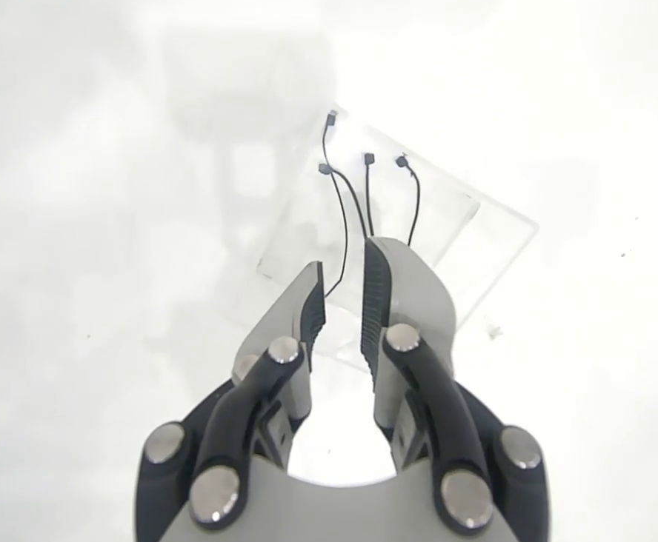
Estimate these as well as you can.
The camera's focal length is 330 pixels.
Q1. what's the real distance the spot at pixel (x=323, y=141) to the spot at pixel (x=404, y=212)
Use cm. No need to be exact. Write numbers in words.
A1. Five centimetres.

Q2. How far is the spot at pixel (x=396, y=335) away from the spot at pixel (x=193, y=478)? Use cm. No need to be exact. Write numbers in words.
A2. Five centimetres.

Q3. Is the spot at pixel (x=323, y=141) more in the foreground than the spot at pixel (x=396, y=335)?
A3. No.

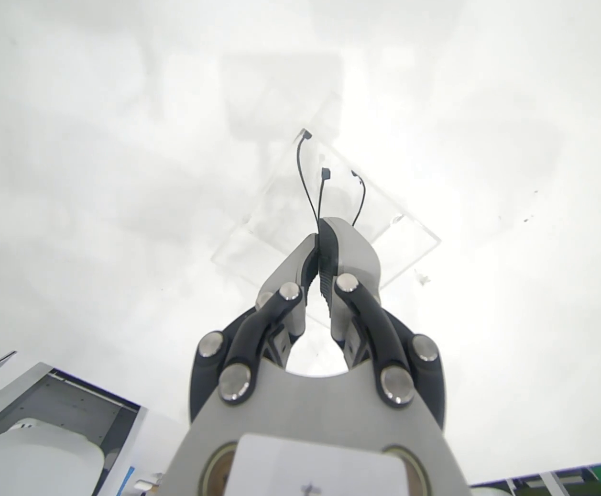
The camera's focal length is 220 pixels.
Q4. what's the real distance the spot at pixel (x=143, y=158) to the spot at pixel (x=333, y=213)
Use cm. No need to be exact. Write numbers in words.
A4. Thirteen centimetres.

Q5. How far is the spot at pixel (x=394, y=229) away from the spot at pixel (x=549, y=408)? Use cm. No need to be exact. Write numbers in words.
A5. Thirty-two centimetres.

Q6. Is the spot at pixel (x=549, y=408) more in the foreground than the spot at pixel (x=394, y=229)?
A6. No.

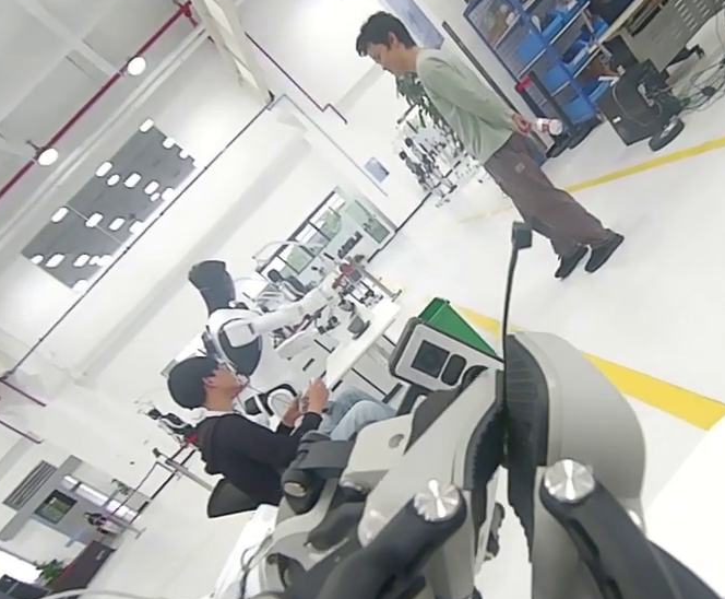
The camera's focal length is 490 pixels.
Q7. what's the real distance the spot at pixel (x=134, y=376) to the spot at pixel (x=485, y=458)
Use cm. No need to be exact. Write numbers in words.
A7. Seven hundred thirty centimetres.

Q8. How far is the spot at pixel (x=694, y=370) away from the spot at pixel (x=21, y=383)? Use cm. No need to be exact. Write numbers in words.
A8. Seven hundred twenty-four centimetres.

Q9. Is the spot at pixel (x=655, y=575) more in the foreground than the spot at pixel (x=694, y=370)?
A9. Yes.

